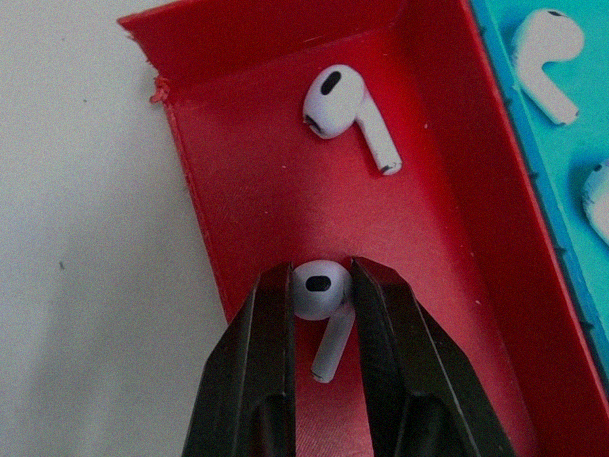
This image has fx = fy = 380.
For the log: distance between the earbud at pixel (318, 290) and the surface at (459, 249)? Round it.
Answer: approximately 5 centimetres
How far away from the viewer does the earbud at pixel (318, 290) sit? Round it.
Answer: approximately 9 centimetres
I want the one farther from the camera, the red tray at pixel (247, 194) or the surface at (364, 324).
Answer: the red tray at pixel (247, 194)
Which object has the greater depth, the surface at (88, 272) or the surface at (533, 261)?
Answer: the surface at (88, 272)
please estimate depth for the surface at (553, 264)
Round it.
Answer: approximately 8 centimetres
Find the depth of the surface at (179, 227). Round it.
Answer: approximately 11 centimetres
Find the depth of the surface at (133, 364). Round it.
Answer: approximately 11 centimetres
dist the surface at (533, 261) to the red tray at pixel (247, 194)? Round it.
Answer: approximately 8 centimetres
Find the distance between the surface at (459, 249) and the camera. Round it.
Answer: approximately 11 centimetres
